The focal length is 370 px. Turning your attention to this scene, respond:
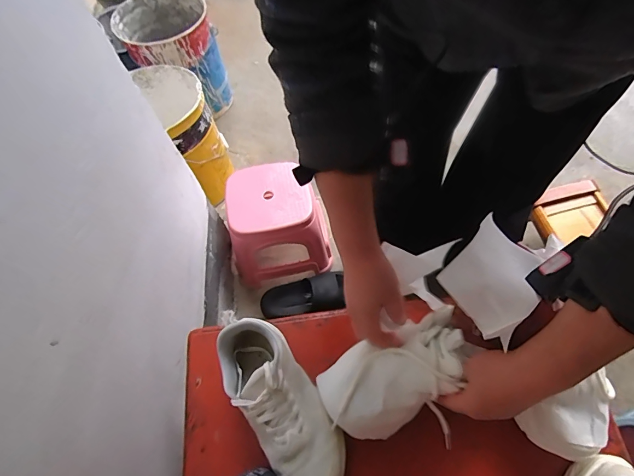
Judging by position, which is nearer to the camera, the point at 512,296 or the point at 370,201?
the point at 512,296

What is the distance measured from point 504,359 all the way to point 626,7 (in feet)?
0.938

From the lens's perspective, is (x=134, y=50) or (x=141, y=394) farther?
(x=134, y=50)

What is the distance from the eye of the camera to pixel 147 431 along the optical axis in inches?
22.41

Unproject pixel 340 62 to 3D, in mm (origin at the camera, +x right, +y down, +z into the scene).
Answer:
(22, -151, 327)

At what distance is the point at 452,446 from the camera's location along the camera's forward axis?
0.470 m

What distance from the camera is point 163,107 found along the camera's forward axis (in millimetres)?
1163

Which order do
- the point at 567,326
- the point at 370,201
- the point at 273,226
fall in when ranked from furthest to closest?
the point at 273,226, the point at 370,201, the point at 567,326

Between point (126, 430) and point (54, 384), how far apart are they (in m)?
0.173

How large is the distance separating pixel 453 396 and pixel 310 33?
0.391 m

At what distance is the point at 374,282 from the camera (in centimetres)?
40.6

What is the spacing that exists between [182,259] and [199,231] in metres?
0.118

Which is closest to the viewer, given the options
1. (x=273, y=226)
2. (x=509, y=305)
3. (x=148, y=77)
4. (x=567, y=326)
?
(x=567, y=326)

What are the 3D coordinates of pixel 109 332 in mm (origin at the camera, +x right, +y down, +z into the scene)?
(-267, 124, 503)

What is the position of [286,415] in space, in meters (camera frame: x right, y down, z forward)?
(-0.035, 0.217, 0.450)

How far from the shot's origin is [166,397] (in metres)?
0.634

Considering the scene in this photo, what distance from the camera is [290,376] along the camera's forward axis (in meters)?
0.461

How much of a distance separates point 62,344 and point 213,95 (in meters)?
1.209

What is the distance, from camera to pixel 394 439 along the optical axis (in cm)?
48.0

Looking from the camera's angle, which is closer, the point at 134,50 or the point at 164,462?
the point at 164,462

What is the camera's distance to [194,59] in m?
1.304

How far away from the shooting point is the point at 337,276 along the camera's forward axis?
1017mm

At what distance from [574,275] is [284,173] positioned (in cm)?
78.9
